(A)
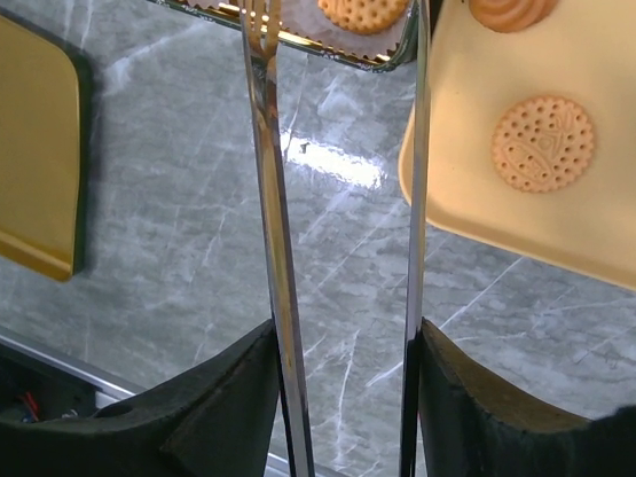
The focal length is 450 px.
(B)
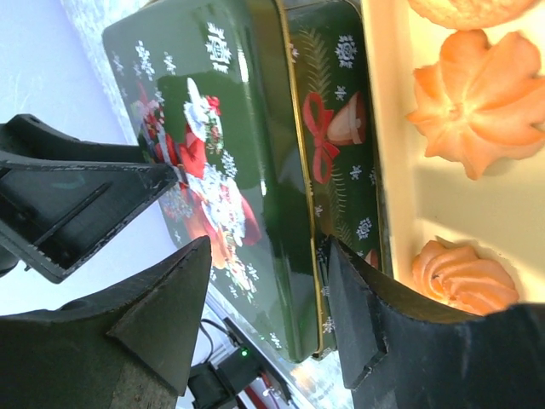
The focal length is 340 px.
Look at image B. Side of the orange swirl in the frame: right.
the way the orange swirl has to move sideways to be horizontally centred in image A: left.
